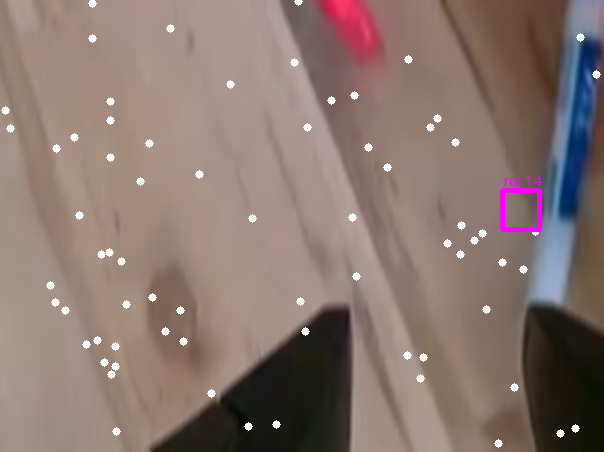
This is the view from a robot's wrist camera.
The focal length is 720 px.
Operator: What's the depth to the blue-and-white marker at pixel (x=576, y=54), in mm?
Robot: 183 millimetres.
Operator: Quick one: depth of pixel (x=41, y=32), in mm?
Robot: 246 millimetres.
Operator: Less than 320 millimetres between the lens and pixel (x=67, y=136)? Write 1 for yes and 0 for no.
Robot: 1
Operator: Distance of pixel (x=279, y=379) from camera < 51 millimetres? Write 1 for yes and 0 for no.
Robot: 0
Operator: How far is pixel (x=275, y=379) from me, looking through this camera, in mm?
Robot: 80 millimetres.
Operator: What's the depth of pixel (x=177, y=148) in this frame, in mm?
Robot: 227 millimetres.
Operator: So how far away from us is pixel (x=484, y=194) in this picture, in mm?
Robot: 197 millimetres.
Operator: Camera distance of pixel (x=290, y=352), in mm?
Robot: 88 millimetres.
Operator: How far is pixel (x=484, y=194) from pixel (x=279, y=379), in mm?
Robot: 131 millimetres.
